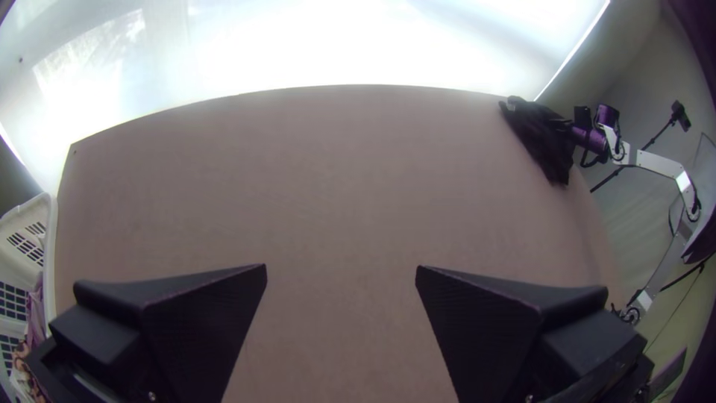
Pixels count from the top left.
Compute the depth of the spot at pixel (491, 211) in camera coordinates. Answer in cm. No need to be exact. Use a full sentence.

In camera coordinates, the spot at pixel (491, 211) has a depth of 35 cm.

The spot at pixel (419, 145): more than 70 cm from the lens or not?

No

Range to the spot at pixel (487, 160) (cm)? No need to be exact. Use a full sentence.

Seen from the camera, the spot at pixel (487, 160) lies at a depth of 41 cm.

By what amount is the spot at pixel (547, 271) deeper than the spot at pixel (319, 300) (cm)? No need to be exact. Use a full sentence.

The front-to-back separation from the spot at pixel (319, 300) back to the spot at pixel (547, 271) is 8 cm.

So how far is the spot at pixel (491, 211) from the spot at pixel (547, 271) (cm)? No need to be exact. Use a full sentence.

Taking depth into account, the spot at pixel (491, 211) and the spot at pixel (547, 271) are 16 cm apart.

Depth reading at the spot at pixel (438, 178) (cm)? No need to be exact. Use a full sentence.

In this image, the depth of the spot at pixel (438, 178) is roughly 36 cm.

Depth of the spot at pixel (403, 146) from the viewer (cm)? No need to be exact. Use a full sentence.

The spot at pixel (403, 146) appears at a camera distance of 37 cm.

